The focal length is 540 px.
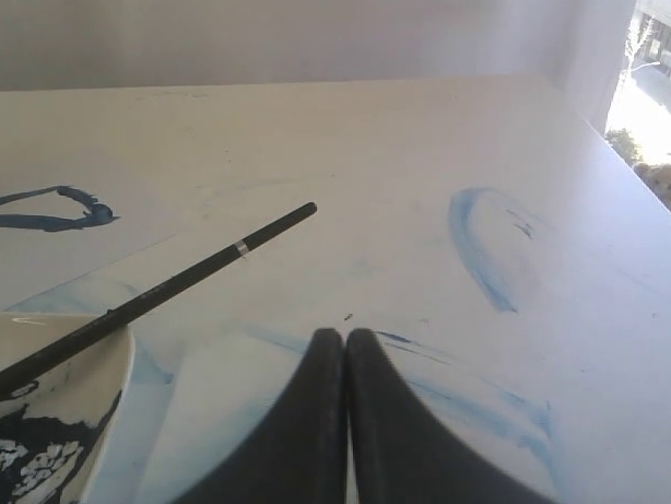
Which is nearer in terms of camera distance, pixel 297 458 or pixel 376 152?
pixel 297 458

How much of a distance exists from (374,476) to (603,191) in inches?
18.62

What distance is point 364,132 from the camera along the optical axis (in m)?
0.575

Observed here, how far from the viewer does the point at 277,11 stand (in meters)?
0.702

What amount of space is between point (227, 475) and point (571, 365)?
296mm

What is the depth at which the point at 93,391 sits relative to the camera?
0.960 ft

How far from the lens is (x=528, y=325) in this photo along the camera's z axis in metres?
0.347

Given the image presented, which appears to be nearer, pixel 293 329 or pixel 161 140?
pixel 293 329

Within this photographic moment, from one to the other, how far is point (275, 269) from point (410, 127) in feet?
0.895

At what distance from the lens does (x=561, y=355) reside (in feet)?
1.075

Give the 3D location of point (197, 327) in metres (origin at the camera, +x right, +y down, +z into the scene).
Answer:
(-0.088, 0.048, 0.348)

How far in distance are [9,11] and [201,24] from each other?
0.254 m

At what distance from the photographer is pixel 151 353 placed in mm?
331

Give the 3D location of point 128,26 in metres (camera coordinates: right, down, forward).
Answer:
(-0.278, -0.303, 0.715)

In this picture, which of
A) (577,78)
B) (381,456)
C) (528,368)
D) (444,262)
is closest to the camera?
(381,456)

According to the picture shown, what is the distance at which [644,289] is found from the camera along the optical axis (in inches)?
14.72

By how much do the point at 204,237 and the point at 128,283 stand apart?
0.069 metres

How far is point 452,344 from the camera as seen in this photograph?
1.097ft

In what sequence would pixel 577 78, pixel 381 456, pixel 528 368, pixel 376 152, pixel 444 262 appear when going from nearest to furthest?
pixel 381 456, pixel 528 368, pixel 444 262, pixel 376 152, pixel 577 78

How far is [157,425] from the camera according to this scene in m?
0.291

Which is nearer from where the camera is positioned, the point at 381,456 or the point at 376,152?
the point at 381,456

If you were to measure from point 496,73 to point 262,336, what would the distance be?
56.8 cm

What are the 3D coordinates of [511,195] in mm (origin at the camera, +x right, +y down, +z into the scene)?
(155, -50, 472)
